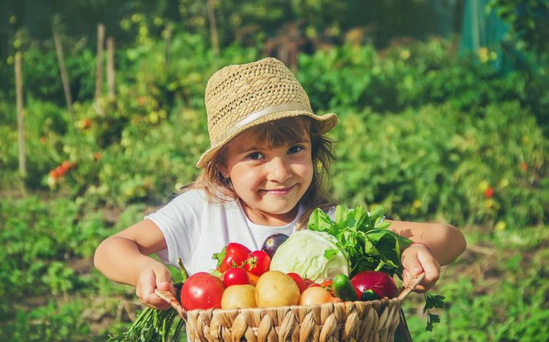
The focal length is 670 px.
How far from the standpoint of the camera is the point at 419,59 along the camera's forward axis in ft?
33.3

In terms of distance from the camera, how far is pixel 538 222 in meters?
5.75

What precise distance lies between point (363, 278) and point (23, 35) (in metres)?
5.88

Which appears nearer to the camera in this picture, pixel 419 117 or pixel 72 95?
pixel 419 117

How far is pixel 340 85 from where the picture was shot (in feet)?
26.3

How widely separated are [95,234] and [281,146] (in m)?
3.13

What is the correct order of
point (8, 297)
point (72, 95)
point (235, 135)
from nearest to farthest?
point (235, 135) < point (8, 297) < point (72, 95)

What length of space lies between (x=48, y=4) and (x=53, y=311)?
5.90 metres

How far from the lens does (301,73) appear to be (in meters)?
8.47

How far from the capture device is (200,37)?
34.6ft

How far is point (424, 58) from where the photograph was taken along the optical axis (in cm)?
1016

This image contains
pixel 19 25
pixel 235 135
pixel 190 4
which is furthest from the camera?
pixel 190 4

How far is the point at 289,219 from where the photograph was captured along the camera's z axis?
287 centimetres

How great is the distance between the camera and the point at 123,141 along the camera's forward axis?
7102 mm

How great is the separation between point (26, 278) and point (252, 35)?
26.5 feet

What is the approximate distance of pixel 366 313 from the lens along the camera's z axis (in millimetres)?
1834

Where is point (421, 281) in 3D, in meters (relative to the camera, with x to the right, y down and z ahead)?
(0.45, 0.34, 2.07)

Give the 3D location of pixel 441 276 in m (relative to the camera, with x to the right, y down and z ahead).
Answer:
(1.19, 0.75, 4.76)

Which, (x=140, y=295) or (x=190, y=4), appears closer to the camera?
(x=140, y=295)

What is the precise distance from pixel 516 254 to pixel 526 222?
568 mm

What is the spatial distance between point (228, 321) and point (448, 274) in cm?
331

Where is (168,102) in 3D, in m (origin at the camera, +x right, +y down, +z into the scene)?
(-1.27, -0.83, 8.04)

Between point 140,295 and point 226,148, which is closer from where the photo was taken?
point 140,295
